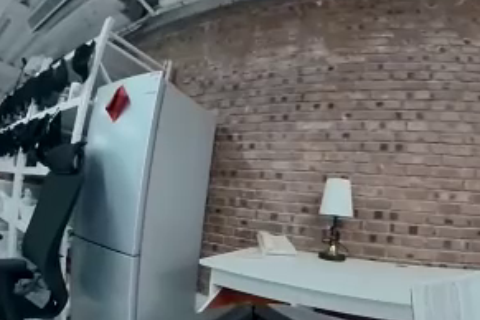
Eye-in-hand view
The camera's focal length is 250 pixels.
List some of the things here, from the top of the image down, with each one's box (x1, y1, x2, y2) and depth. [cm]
- white table lamp: [318, 178, 353, 262], 109.5 cm
- white open book: [257, 231, 297, 256], 111.1 cm

